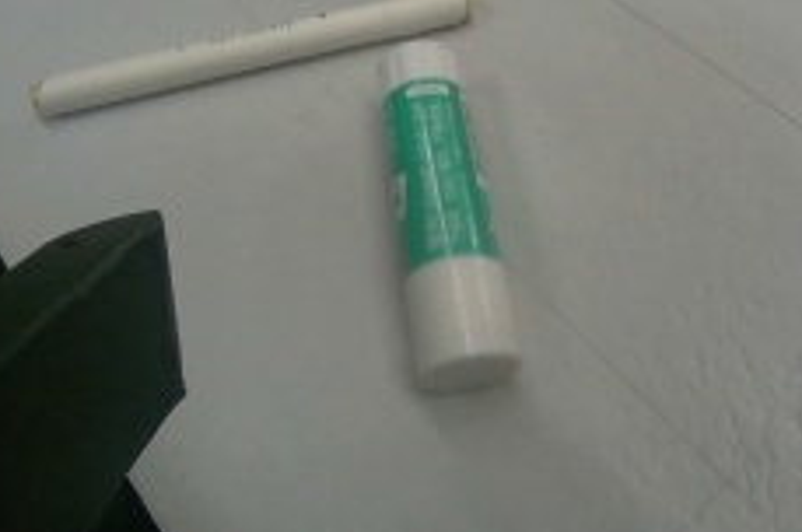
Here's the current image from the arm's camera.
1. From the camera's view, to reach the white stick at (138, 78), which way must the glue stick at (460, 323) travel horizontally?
left
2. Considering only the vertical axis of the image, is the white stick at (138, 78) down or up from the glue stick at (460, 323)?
up
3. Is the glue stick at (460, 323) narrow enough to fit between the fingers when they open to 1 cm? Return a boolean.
False
